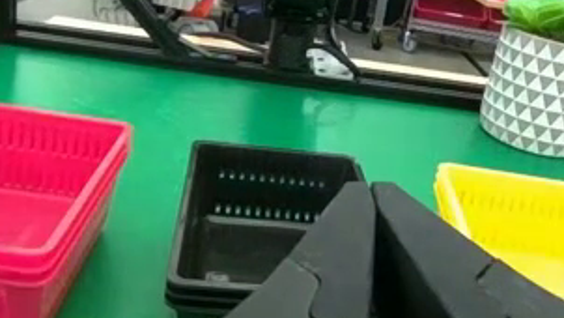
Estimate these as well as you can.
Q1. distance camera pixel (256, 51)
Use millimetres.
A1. 782 millimetres from the camera.

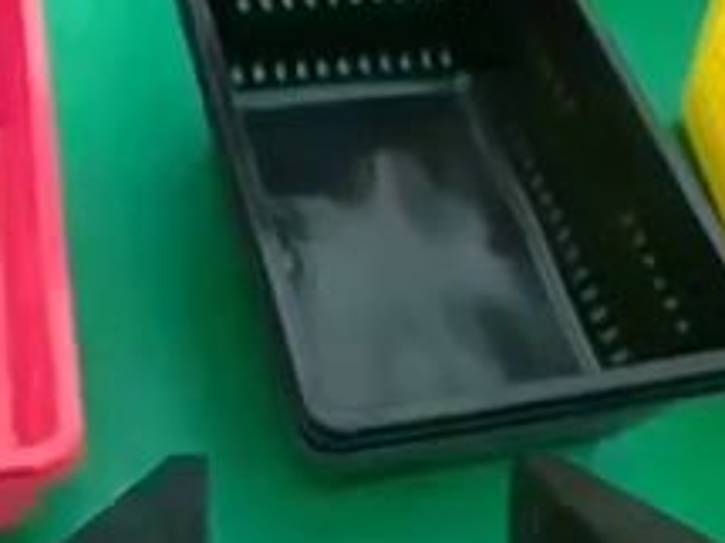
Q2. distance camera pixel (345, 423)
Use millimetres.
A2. 222 millimetres from the camera.

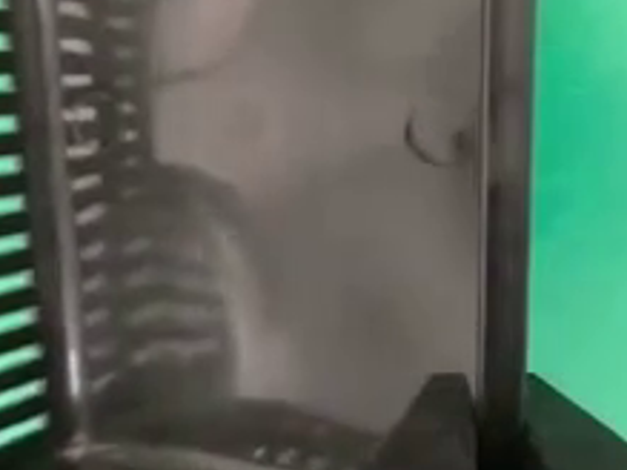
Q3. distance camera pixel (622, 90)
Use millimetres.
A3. 224 millimetres from the camera.

